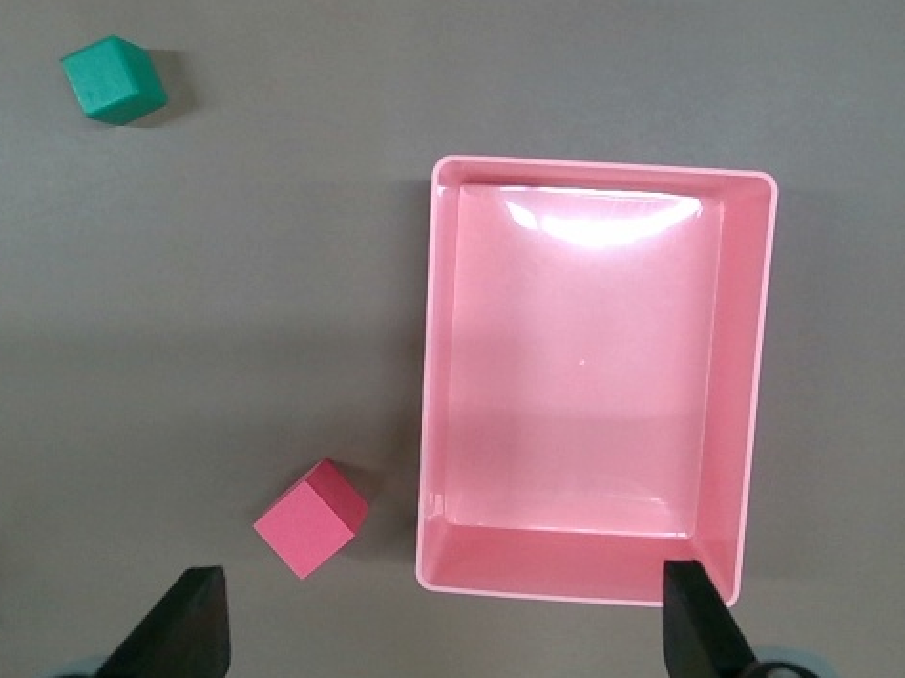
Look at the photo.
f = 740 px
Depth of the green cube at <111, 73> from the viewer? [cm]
56.6
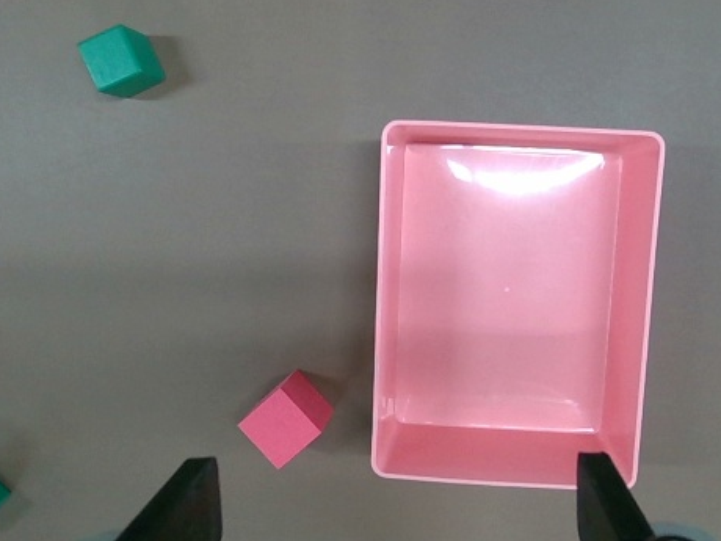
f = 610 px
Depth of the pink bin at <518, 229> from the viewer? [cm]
61.9
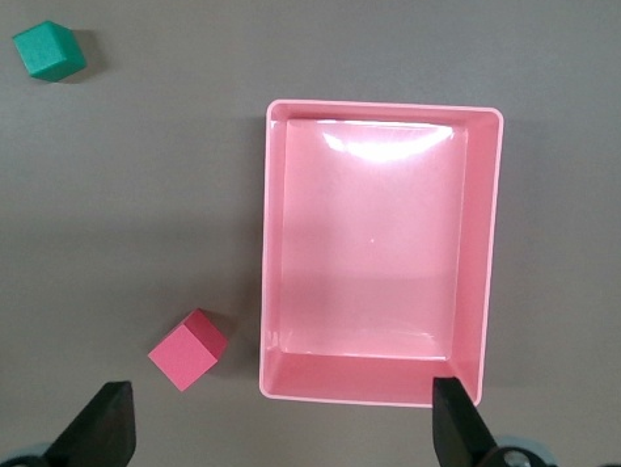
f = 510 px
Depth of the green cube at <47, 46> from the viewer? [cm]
56.7
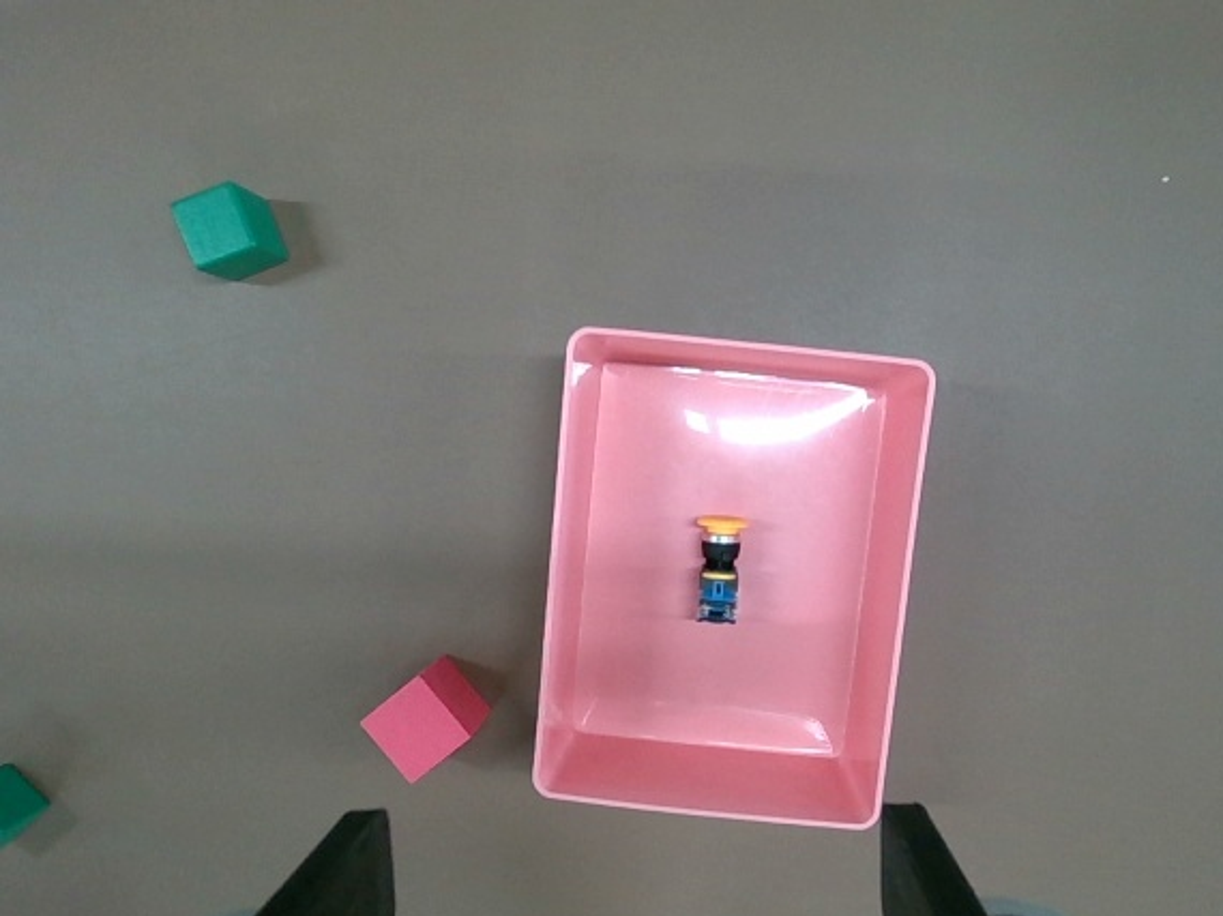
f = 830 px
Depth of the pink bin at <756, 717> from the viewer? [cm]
66.3
